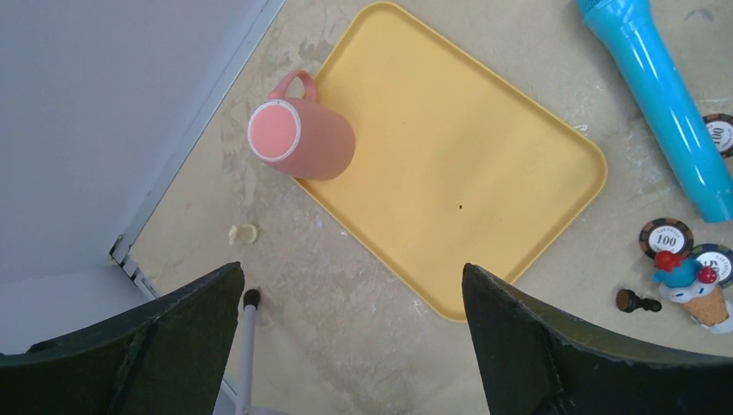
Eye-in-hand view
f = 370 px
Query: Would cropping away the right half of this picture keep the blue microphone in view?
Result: no
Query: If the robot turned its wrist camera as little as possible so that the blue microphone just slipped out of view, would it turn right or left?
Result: left
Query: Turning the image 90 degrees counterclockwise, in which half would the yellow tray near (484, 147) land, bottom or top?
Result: top
